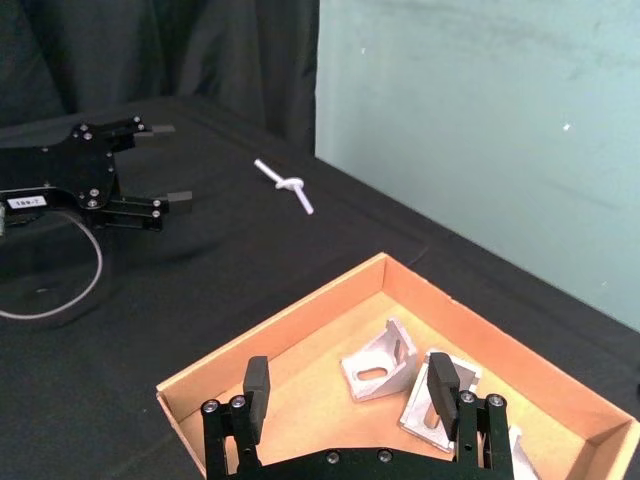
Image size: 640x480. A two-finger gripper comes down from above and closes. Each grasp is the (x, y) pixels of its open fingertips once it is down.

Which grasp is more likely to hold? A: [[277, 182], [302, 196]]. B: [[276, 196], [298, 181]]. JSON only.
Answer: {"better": "B", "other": "too_narrow"}

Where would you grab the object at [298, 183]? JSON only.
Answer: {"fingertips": [[272, 192], [306, 185]]}

